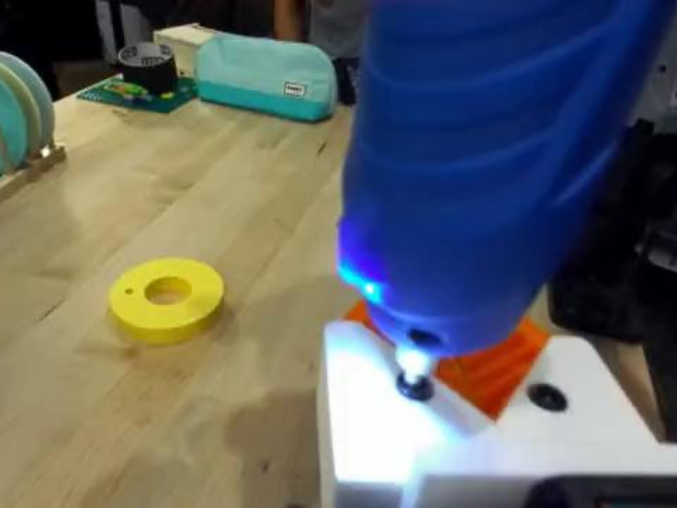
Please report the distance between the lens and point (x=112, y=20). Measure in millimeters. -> 2491 mm
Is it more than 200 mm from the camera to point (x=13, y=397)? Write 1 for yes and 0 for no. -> 1
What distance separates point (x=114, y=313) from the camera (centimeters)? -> 37.9 cm
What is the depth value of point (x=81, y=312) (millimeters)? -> 396 mm
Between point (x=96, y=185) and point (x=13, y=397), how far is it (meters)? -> 0.299 m
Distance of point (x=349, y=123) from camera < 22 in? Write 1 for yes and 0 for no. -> 0
